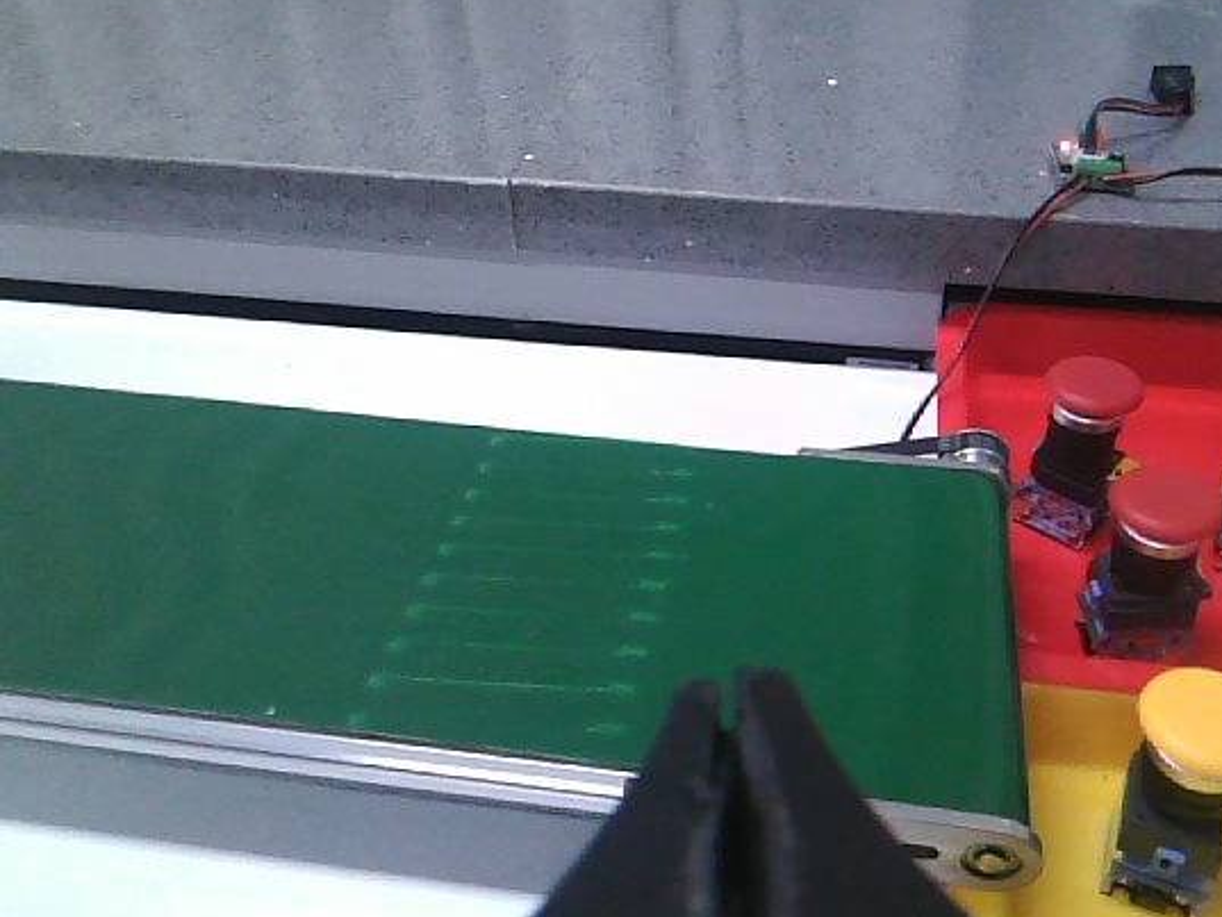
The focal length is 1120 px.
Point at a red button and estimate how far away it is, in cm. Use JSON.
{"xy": [1100, 387], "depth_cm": 44.4}
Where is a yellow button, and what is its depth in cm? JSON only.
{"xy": [1211, 724], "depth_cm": 31.4}
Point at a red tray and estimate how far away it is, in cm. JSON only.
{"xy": [1207, 369], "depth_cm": 56.8}
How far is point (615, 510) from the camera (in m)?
0.40
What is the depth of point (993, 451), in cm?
42.4
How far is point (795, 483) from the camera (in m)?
0.41
